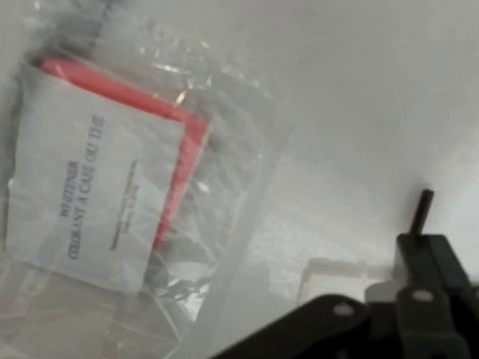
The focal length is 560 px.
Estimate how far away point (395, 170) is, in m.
0.170
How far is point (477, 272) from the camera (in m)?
0.192
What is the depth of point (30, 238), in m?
0.170
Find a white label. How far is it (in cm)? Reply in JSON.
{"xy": [96, 147], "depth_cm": 15.4}
